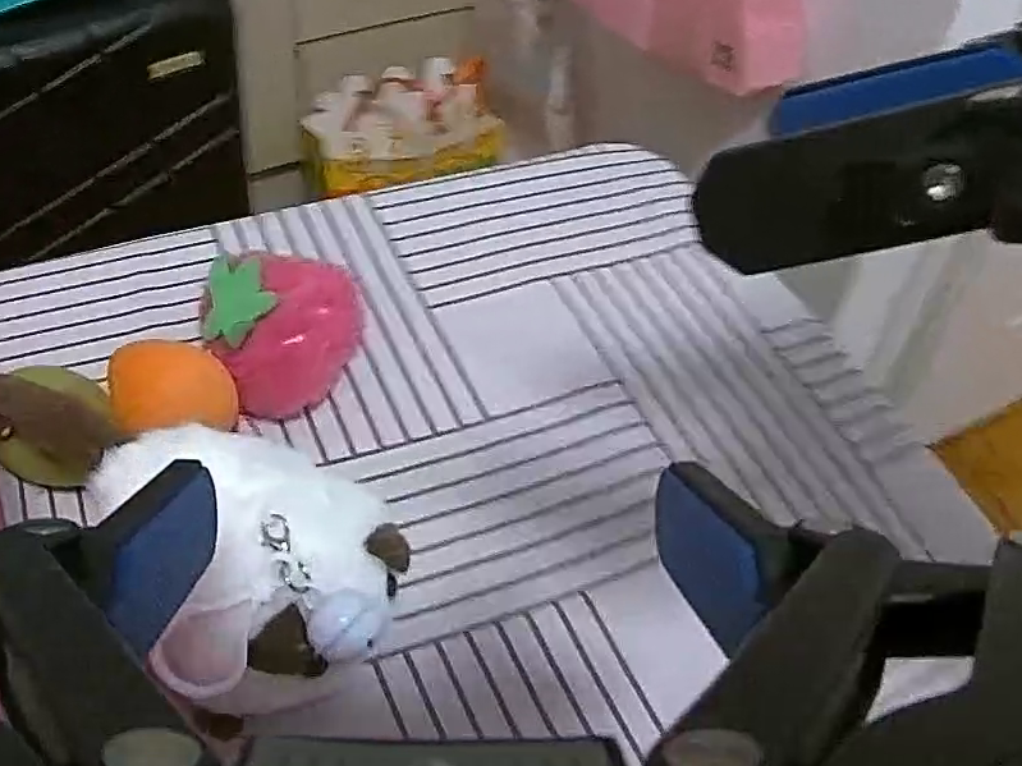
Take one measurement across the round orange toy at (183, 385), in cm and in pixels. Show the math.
Physical span: about 4.2 cm
Opposite edges: (106, 388), (235, 383)
Span in pixels = sqrt((235 - 106)^2 + (388 - 383)^2) = 129 px
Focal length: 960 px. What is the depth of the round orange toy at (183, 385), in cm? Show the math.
Distance = focal length * physical span / span in pixels = 960 * 4.2 / 129 = 31.3 cm
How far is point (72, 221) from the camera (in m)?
0.878
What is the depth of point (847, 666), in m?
0.073
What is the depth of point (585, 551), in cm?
29.3
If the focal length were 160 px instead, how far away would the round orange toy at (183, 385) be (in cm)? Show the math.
Distance = focal length * physical span / span in pixels = 160 * 4.2 / 129 = 5.2 cm
